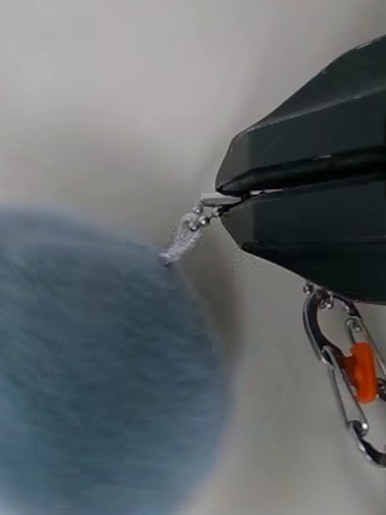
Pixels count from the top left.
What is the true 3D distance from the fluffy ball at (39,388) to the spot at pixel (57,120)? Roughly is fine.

Measured point to point, the fluffy ball at (39,388) and the spot at pixel (57,120) are 7 cm apart.

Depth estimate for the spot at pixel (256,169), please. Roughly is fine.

The camera sees the spot at pixel (256,169) at a depth of 8 cm.

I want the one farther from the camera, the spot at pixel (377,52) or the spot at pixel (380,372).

Given the spot at pixel (377,52) and the spot at pixel (380,372), the farther one from the lens is the spot at pixel (380,372).

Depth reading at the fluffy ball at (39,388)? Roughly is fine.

The distance from the camera to the fluffy ball at (39,388) is 8 cm.

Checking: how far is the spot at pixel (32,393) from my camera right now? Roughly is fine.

From the viewpoint of this photo, the spot at pixel (32,393) is 8 cm away.

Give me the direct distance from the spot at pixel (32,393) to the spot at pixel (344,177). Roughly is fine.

Going straight from the spot at pixel (32,393) to the spot at pixel (344,177) covers 5 cm.

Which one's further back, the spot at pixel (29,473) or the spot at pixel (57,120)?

Measured from the camera, the farther of the spot at pixel (29,473) and the spot at pixel (57,120) is the spot at pixel (57,120).

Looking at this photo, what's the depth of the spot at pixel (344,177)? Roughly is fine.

Along the camera's viewing axis, the spot at pixel (344,177) is 7 cm out.

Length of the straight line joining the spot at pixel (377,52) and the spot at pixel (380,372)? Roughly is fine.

Going straight from the spot at pixel (377,52) to the spot at pixel (380,372) covers 7 cm.

